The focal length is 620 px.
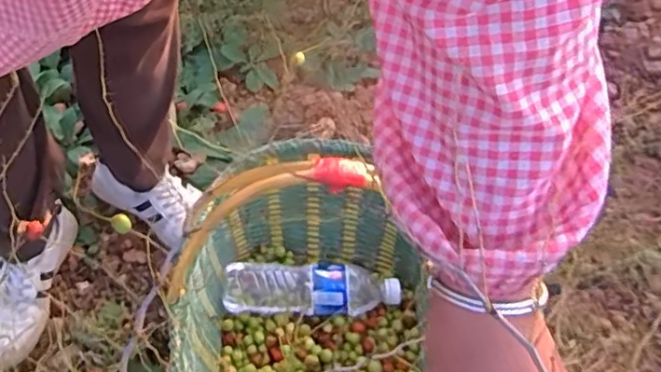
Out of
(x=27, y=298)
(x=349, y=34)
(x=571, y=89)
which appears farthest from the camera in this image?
(x=349, y=34)

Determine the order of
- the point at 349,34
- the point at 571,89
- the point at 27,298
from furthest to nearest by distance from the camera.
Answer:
the point at 349,34, the point at 27,298, the point at 571,89

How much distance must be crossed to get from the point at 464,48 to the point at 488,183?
72 mm

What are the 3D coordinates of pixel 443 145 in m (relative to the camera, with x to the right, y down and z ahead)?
(0.054, -0.022, 0.330)

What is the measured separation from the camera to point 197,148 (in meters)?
1.01

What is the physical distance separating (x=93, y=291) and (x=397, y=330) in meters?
0.44

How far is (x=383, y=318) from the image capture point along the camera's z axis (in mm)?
862

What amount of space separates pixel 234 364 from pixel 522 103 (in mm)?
620

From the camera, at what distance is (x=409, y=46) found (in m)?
0.33

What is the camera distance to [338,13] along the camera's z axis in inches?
47.95

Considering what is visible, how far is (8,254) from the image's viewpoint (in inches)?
32.59

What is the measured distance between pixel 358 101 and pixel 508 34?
83.0 cm

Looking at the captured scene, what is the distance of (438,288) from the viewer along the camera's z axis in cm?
37.3

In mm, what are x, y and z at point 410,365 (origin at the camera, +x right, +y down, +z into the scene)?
(90, 217, 826)

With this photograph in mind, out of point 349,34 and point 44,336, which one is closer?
point 44,336

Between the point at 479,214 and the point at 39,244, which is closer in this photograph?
the point at 479,214

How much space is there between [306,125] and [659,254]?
0.54 meters

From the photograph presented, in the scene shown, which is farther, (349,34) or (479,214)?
(349,34)

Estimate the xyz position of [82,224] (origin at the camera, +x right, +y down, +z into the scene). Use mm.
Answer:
(-401, 64, 958)

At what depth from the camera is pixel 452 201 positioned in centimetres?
33.5

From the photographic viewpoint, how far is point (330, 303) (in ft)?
2.74

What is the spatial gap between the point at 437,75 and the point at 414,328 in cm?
59.3

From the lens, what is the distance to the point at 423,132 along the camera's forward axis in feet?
1.10
